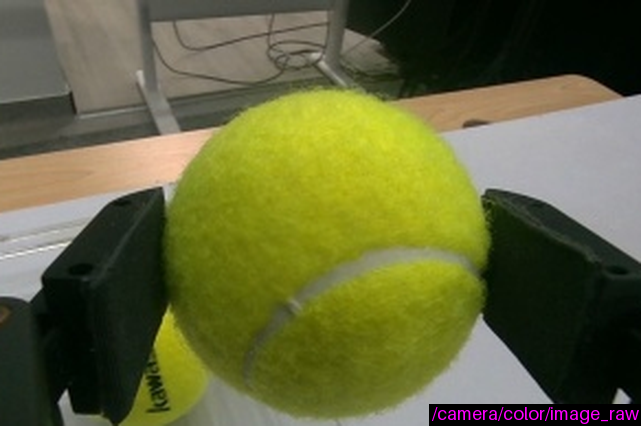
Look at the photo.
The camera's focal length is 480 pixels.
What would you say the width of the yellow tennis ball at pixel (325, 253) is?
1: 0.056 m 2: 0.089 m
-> 1
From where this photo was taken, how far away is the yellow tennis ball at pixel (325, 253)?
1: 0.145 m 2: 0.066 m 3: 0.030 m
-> 2
